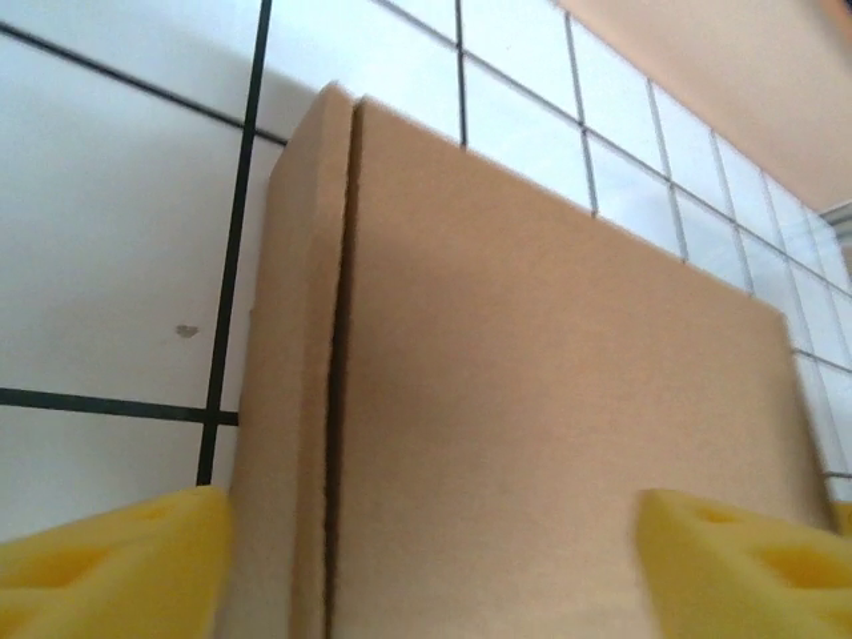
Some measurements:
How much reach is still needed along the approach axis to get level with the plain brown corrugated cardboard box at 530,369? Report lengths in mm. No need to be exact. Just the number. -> 67
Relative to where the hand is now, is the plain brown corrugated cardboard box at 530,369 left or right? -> right
